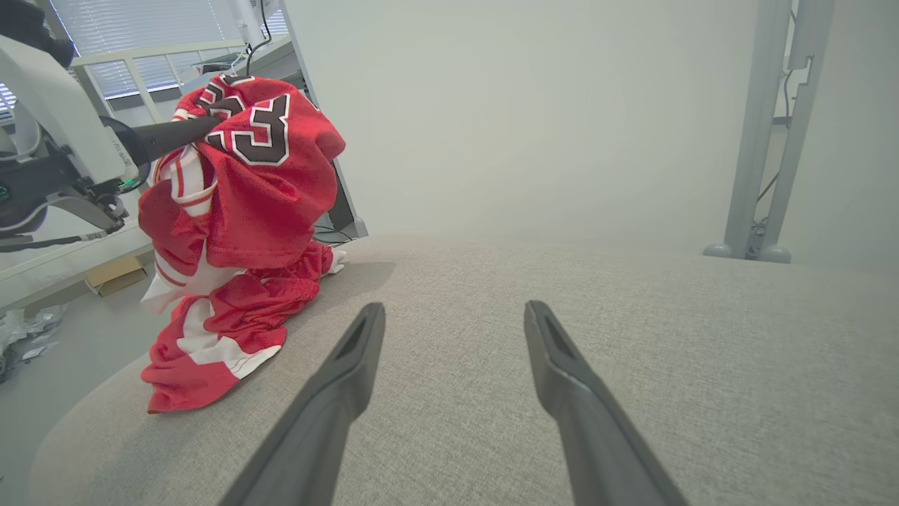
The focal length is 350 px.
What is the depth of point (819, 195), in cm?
45.2
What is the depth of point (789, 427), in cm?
15.3
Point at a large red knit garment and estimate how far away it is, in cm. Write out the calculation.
Pixel: (241, 192)
Endpoints: (223, 393), (250, 77)
Apparent size = sqrt((250 - 223)**2 + (393 - 77)**2) = 317 px
Physical size ~ 26.2 cm
Distance = focal length * physical size / apparent size = 350 * 26.2 / 317 = 28.9 cm
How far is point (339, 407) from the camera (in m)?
0.07
